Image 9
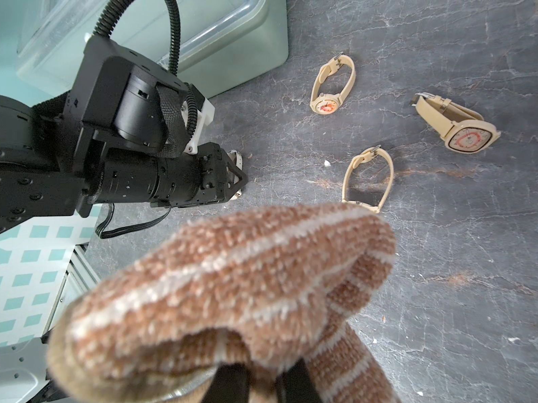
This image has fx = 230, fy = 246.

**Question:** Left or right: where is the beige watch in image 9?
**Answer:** Right.

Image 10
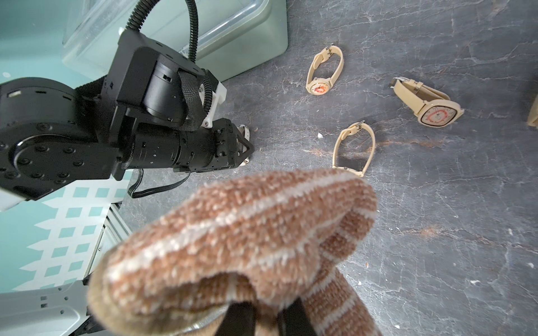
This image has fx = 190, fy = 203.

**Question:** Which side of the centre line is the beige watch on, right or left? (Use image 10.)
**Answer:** Right.

